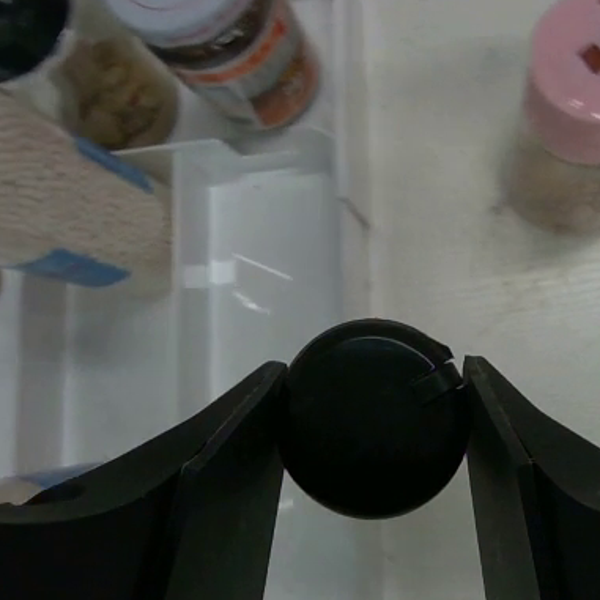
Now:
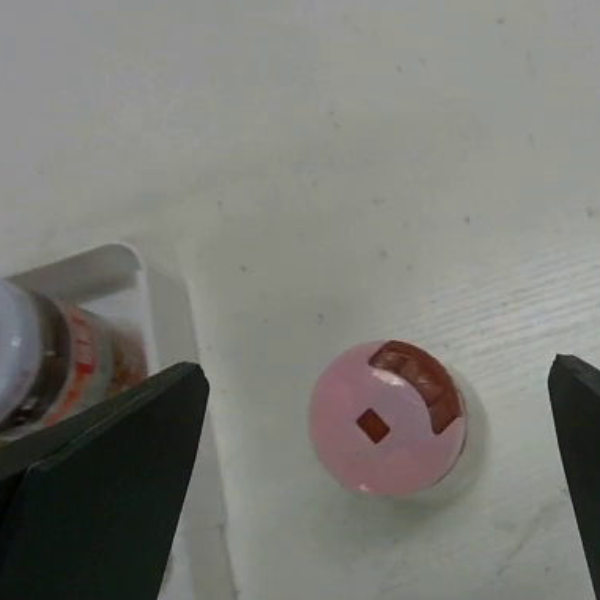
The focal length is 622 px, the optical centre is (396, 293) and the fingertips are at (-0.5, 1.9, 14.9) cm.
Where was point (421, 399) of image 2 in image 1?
out of view
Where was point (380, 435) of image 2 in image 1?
out of view
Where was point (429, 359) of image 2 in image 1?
out of view
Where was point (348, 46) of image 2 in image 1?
out of view
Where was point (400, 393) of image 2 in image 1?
out of view
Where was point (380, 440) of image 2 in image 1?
[599, 71]
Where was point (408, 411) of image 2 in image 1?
out of view
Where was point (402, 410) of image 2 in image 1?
out of view
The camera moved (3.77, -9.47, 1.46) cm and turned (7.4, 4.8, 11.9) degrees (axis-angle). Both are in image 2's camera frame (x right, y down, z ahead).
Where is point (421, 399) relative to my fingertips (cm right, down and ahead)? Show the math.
Match in image 1: out of view, so can't triangulate
Depth ~ 18.3 cm
Right of the camera = (x - centre x) * depth / focal length = (421 - 396) * 18.3 / 622 = 0.7 cm
Down from the camera = (y - centre y) * depth / focal length = (399 - 293) * 18.3 / 622 = 3.1 cm
Offset = (right, down, depth) - fingertips = (0.7, 3.1, 18.3) - (-0.5, 1.9, 14.9) = (1.2, 1.2, 3.4) cm
Would the fingertips close on that exact spot? no
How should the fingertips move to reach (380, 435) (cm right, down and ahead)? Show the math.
Match in image 1: out of view, so can't triangulate
Depth ~ 18.2 cm
Right of the camera = (x - centre x) * depth / focal length = (380 - 396) * 18.2 / 622 = -0.5 cm
Down from the camera = (y - centre y) * depth / focal length = (435 - 293) * 18.2 / 622 = 4.2 cm
Offset = (right, down, depth) - fingertips = (-0.5, 4.2, 18.2) - (-0.5, 1.9, 14.9) = (0.0, 2.3, 3.3) cm
Would the fingertips close on that exact spot? no
